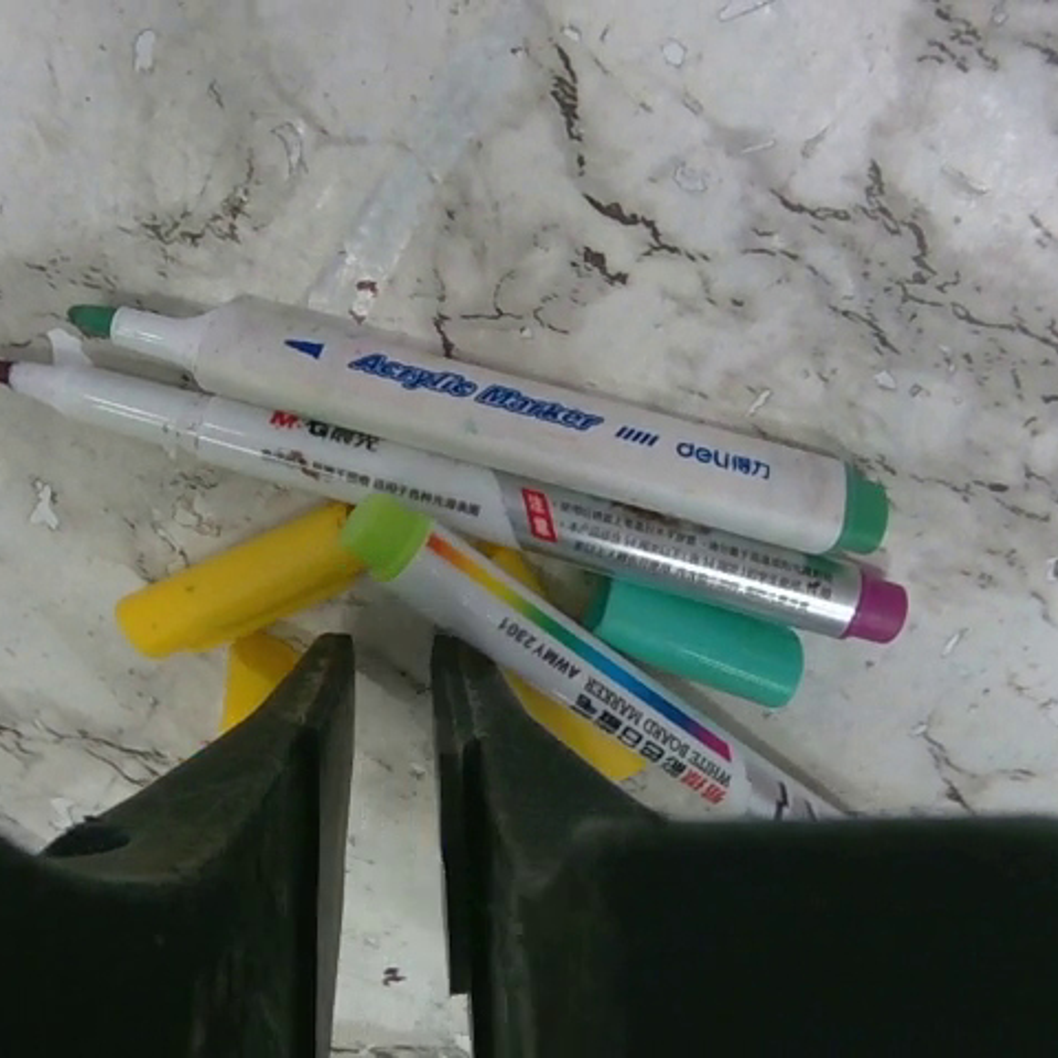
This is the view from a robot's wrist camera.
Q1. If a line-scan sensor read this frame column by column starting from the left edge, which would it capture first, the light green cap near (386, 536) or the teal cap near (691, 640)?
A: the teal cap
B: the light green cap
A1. B

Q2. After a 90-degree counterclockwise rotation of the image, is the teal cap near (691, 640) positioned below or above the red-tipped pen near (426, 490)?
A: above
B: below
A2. A

